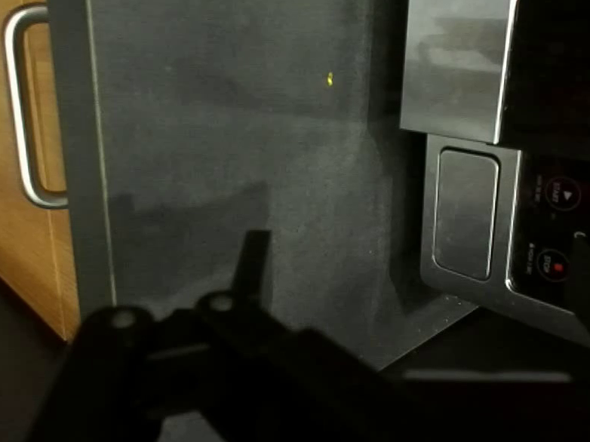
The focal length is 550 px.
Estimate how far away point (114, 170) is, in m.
0.209
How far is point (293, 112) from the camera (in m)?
0.258
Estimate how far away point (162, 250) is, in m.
0.228
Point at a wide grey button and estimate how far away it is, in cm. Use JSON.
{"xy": [468, 170], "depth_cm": 28.1}
